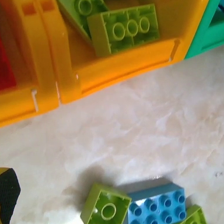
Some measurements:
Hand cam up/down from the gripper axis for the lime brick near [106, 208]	down
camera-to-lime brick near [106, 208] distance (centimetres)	19.6
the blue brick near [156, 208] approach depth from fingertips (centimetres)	7.6
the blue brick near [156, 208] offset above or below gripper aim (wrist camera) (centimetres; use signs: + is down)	11.3
